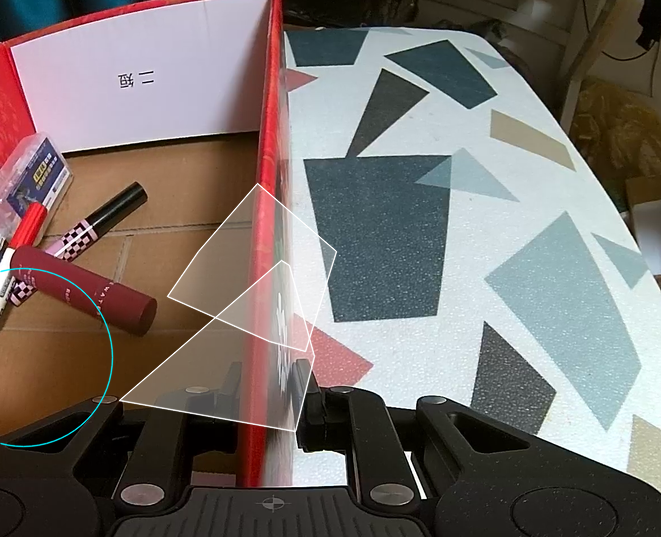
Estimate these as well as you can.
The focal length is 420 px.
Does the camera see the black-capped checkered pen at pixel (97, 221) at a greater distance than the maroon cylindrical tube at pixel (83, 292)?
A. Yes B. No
A
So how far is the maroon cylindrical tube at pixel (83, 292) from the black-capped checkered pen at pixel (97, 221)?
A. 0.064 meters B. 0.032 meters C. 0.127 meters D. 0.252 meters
A
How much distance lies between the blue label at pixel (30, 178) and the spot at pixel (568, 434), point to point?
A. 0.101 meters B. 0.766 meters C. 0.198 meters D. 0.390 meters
D
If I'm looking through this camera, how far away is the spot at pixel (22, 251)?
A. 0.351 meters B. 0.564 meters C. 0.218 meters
C
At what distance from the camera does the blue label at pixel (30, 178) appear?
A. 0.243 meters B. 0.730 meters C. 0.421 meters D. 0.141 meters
A
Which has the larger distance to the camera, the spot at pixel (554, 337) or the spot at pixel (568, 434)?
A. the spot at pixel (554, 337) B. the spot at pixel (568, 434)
A
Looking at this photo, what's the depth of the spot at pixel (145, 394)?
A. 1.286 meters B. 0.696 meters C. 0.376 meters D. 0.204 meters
D
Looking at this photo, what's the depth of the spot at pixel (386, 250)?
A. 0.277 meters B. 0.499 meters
A
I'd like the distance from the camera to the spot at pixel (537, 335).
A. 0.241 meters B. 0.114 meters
A
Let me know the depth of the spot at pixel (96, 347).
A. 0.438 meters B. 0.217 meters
B
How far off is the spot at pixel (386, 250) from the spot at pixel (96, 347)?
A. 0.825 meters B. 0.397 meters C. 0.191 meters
C
